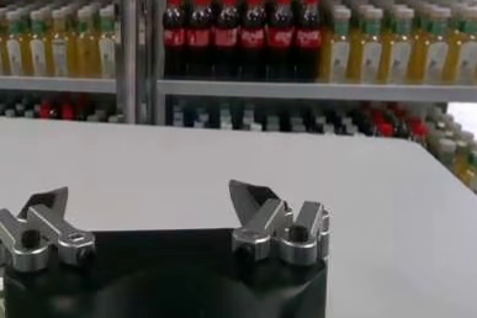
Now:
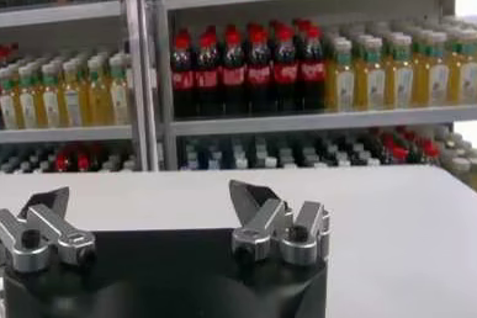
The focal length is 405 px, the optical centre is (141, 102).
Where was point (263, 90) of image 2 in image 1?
[255, 54]
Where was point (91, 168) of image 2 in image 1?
[77, 119]
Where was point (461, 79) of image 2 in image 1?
[460, 58]
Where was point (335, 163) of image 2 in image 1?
[322, 135]
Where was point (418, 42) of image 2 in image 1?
[420, 16]
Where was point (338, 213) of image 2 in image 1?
[301, 179]
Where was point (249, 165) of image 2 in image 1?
[234, 130]
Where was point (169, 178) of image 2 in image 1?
[139, 131]
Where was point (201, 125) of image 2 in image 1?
[190, 85]
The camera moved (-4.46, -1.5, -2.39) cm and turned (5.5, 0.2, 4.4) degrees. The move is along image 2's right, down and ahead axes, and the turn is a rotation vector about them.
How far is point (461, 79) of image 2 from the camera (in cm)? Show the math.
In image 1: (460, 58)
Lens distortion: small
Corrected for the turn = (460, 58) rotated by (-5.5, -0.2, -4.4) degrees = (452, 73)
Parallax in x = 452 − 461 = -9 px, too small to triangulate
Estimated depth ≈ 100.6 cm
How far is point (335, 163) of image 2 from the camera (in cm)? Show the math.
In image 1: (322, 135)
Lens distortion: small
Corrected for the turn = (322, 135) rotated by (-5.5, -0.2, -4.4) degrees = (326, 160)
Parallax in x = 326 − 335 = -9 px, too small to triangulate
Estimated depth ≈ 114.9 cm
